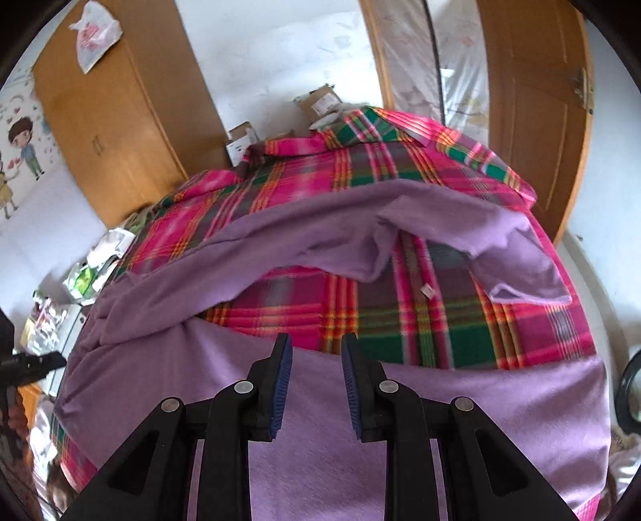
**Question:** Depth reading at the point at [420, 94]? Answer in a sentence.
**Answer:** Its depth is about 121.3 centimeters.

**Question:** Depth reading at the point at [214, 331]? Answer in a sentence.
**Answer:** Its depth is about 22.0 centimeters.

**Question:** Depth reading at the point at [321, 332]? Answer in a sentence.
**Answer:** Its depth is about 20.8 centimeters.

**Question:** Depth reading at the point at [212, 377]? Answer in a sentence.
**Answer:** Its depth is about 18.8 centimeters.

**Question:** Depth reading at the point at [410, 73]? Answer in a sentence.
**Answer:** Its depth is about 111.1 centimeters.

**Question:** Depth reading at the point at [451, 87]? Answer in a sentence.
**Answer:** Its depth is about 113.3 centimeters.

